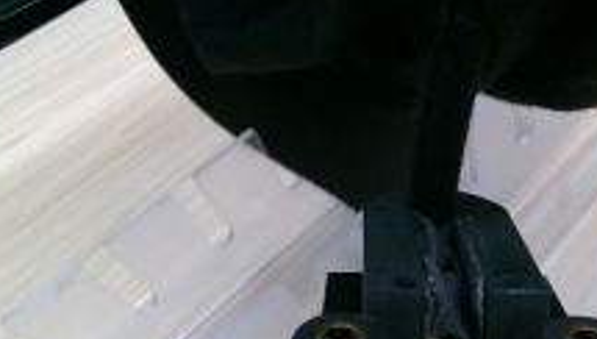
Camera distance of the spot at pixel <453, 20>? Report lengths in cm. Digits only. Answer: 8.7
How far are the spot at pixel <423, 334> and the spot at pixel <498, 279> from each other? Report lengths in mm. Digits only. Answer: 13
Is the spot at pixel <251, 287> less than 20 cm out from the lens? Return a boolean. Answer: false
